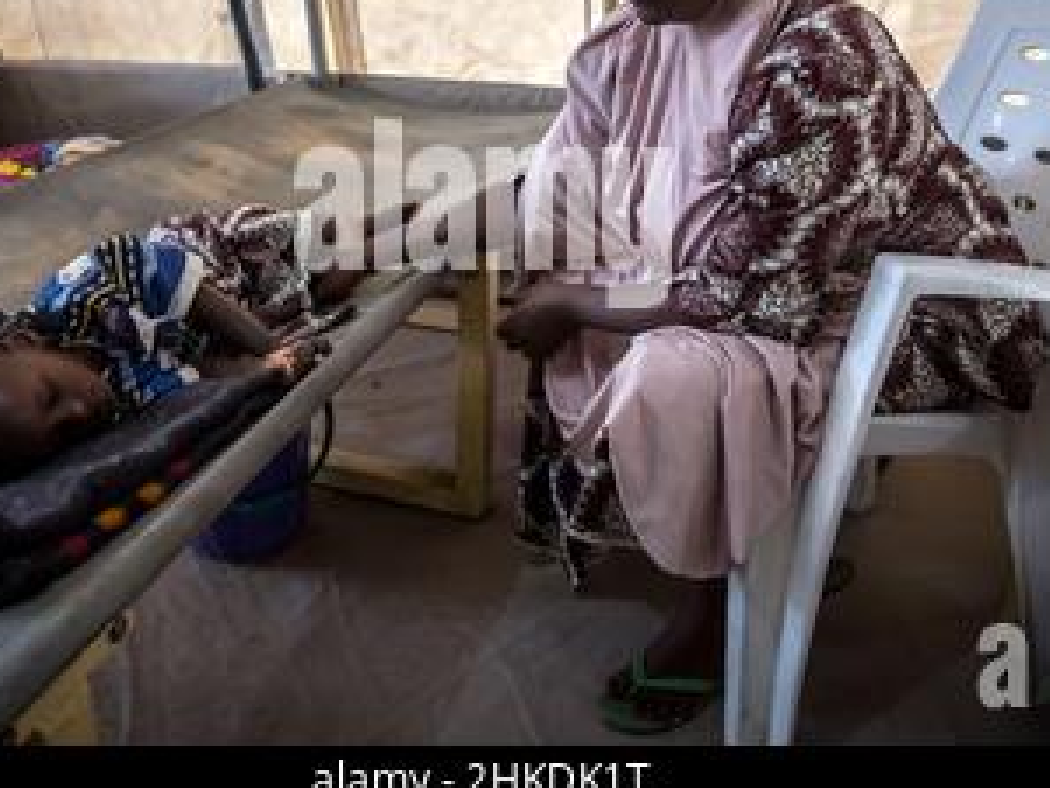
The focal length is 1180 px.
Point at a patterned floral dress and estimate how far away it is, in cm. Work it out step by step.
Location: (778, 313)
Opposite edges: (582, 579), (925, 96)
Apparent size = sqrt((925 - 582)**2 + (579 - 96)**2) = 592 px
True size ~ 75.0 cm
Depth = focal length * true size / apparent size = 1180 * 75.0 / 592 = 149.5 cm
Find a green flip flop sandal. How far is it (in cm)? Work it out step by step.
Location: (652, 702)
Opposite edges: (600, 709), (715, 691)
Apparent size = sqrt((715 - 600)**2 + (709 - 691)**2) = 116 px
True size ~ 17.0 cm
Depth = focal length * true size / apparent size = 1180 * 17.0 / 116 = 172.9 cm
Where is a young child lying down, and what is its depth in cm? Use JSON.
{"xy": [131, 337], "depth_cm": 160.2}
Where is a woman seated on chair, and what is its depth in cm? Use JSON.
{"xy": [733, 239], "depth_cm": 150.5}
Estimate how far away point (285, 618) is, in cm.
191.6
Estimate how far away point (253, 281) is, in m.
1.87
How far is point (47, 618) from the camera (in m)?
1.10
